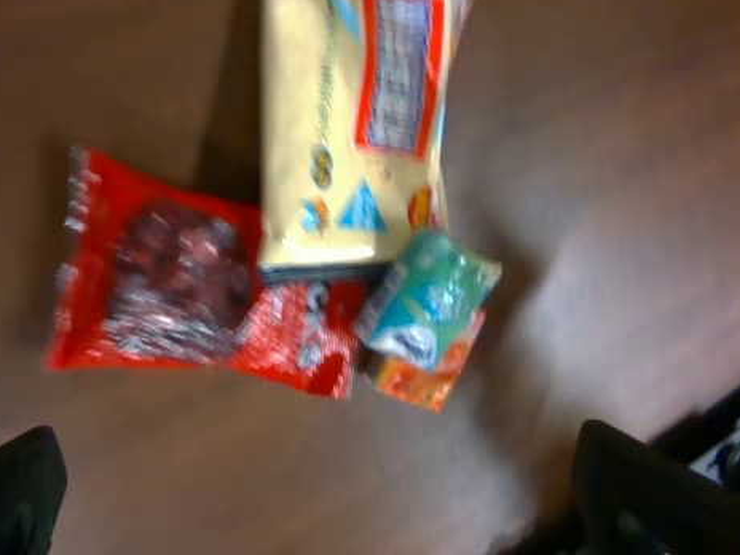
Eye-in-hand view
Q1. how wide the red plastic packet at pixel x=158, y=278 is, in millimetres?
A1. My estimate is 94 mm.

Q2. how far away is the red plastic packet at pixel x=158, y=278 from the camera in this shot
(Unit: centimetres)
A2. About 26 cm.

